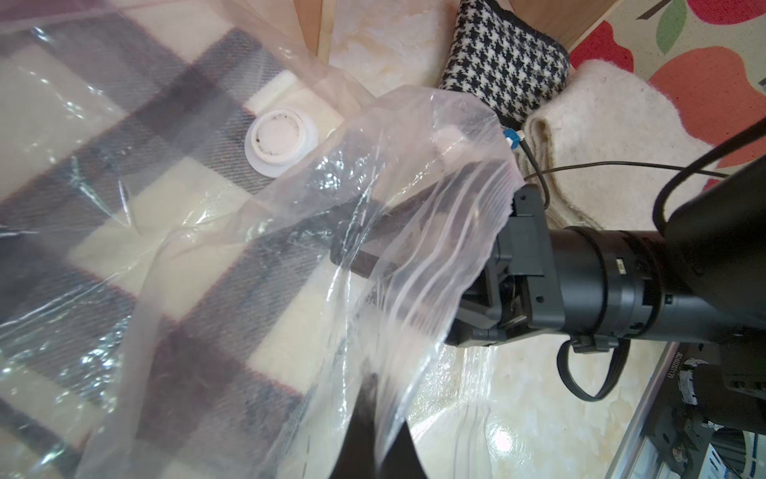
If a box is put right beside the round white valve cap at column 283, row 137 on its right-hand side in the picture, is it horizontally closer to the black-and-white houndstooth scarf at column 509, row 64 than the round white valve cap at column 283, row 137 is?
Yes
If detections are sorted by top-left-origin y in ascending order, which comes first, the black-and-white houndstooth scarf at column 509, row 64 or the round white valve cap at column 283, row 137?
The black-and-white houndstooth scarf
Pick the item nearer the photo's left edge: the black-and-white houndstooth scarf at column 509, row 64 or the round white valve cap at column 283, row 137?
The round white valve cap
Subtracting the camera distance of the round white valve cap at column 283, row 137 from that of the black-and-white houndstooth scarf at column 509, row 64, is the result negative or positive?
Positive
